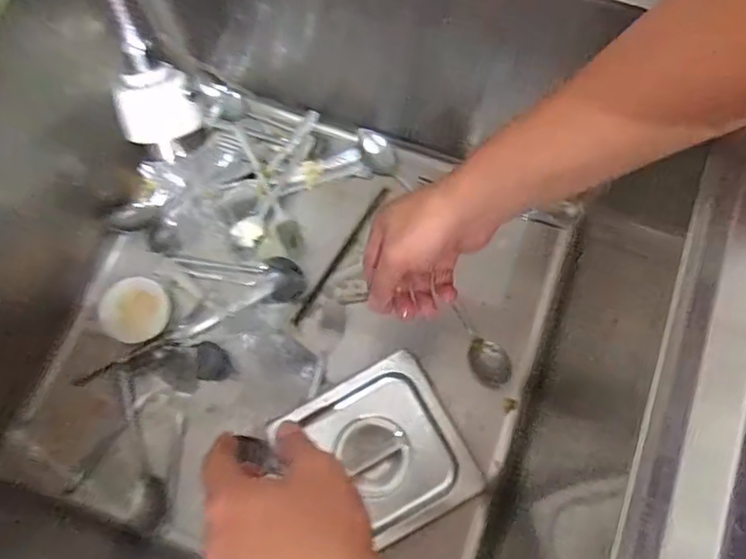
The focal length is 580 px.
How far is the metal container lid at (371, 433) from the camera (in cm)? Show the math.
Edge pixels: (268, 441), (416, 358)
True span ≈ 16.8 cm
Apparent span = √((416 − 268)² + (441 − 358)²) = 170 px
Distance from the camera = focal length × true span ÷ apparent span = 580 × 16.8 ÷ 170 = 57.3 cm
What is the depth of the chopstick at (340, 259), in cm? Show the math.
Edge pixels: (386, 186), (293, 324)
True span ≈ 18.7 cm
Apparent span = √((386 − 293)² + (324 − 186)²) = 166 px
Distance from the camera = focal length × true span ÷ apparent span = 580 × 18.7 ÷ 166 = 65.3 cm
